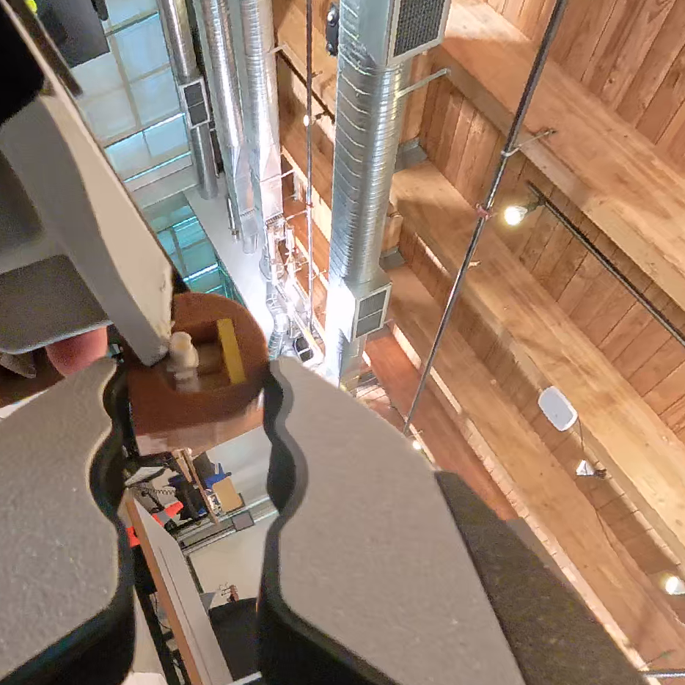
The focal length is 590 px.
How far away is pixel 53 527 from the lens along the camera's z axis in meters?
0.072

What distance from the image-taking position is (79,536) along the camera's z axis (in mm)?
72

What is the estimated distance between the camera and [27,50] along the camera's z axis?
0.112 meters

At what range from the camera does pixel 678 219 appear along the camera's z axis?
10.000ft

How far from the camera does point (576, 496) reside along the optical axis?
494.9 cm

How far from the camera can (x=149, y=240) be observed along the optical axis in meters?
0.125

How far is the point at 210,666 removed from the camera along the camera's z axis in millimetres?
1879
